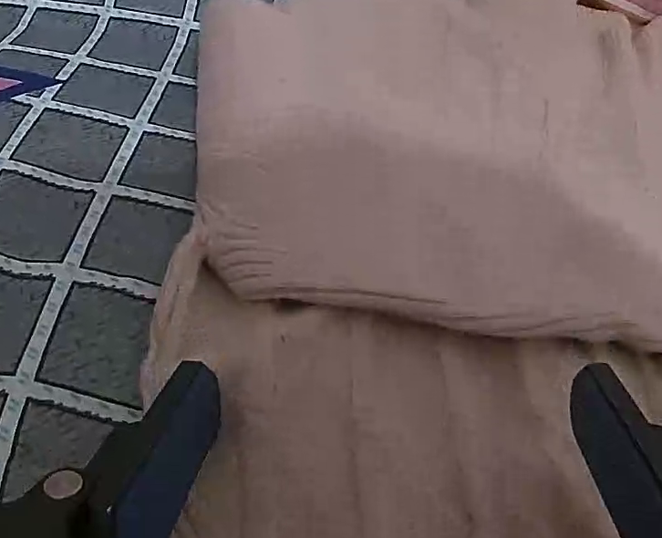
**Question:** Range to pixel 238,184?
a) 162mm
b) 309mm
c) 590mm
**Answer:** a) 162mm

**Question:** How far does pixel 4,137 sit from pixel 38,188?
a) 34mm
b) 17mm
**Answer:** a) 34mm

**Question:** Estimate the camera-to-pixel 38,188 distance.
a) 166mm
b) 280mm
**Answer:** a) 166mm

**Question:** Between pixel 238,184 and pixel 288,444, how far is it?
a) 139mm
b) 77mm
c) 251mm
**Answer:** b) 77mm

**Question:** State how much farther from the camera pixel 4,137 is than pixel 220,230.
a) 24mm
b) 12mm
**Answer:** a) 24mm

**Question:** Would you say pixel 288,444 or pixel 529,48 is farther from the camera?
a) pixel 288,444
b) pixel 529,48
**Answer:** b) pixel 529,48

